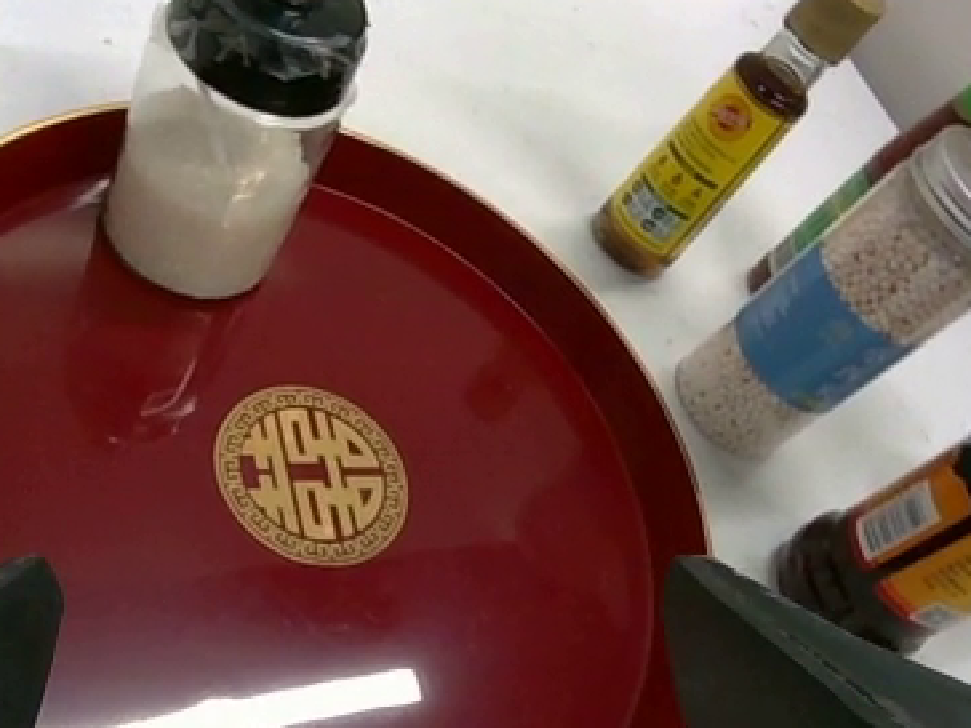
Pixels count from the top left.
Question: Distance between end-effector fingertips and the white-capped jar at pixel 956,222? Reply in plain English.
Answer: Looks like 30.5 cm.

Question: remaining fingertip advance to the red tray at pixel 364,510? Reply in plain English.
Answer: Roughly 13.4 cm.

